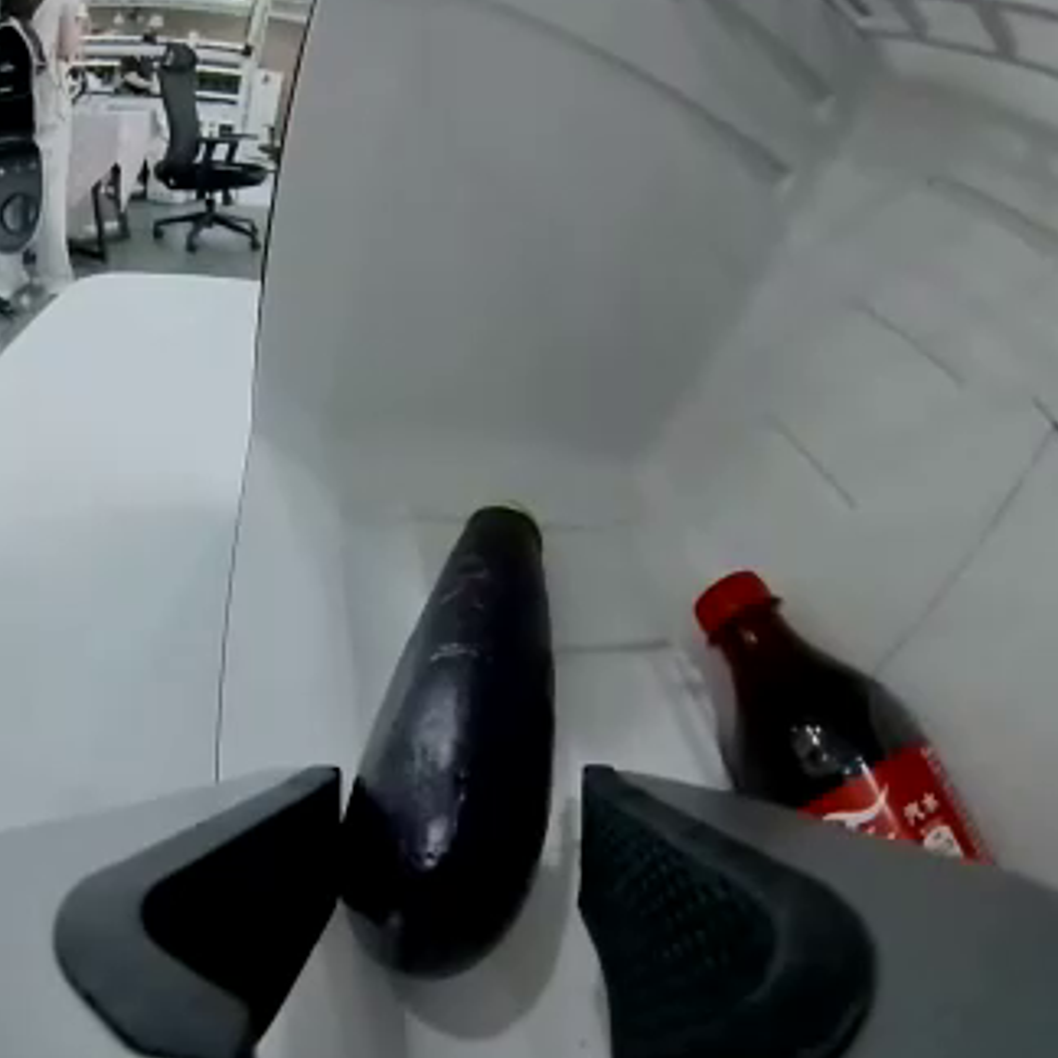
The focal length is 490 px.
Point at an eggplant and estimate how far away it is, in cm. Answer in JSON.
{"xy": [445, 817], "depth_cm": 8.0}
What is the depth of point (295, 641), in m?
0.151
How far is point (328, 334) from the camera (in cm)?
18.3
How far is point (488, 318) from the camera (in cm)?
19.0
